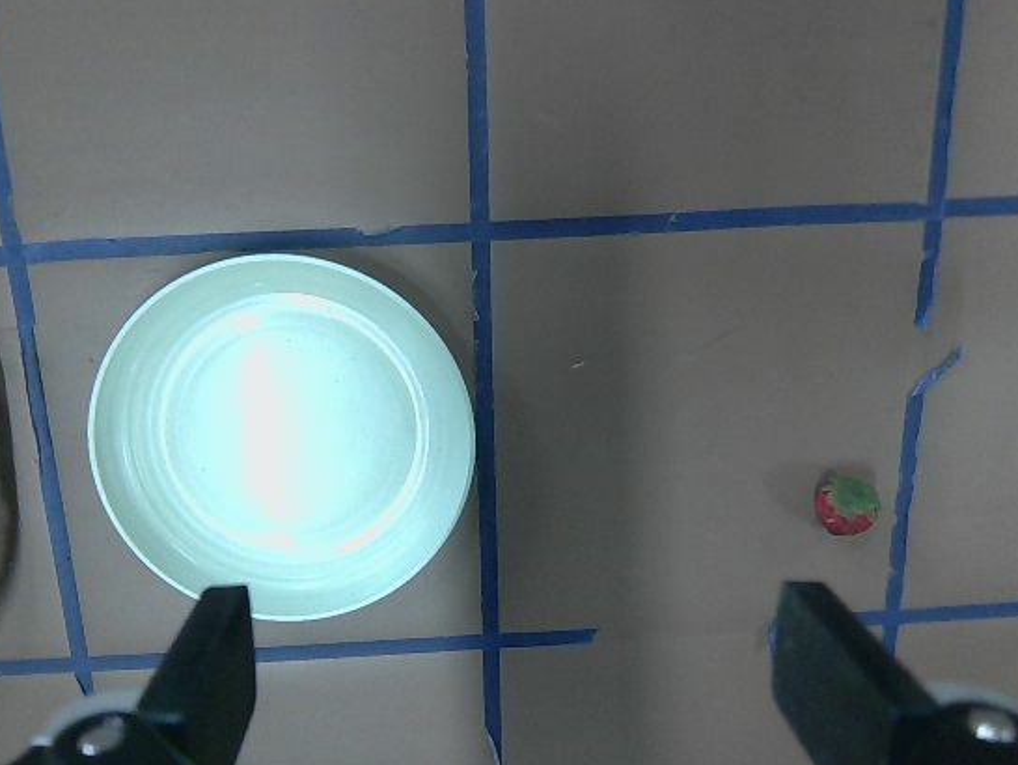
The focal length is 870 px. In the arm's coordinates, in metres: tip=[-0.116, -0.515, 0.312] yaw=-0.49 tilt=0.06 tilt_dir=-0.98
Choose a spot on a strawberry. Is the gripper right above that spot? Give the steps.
Strawberry: pixel (847, 500)
Where the gripper would land: (452, 330)
Offset right in the image ≈ 0.214 m
Offset up in the image ≈ -0.098 m
Image right, in the arm's axes = (cos(yaw), sin(yaw)) = (cos(-0.49), sin(-0.49)) = (0.882, -0.471)
Image up, in the arm's axes = (-sin(yaw), cos(yaw)) = (0.471, 0.882)
Move = offset right * image right + offset up * image up = 0.214 * (0.882, -0.471) + (-0.098) * (0.471, 0.882) = (0.143, -0.187) m
Goal = tip + move = (-0.116, -0.515) + (0.143, -0.187) = (0.027, -0.702) m
Distance to move = sqrt(0.143^2 + (-0.187)^2) = 0.235 m
Lined up (within 0.02 m)? 0.235 >= 0.02, so no
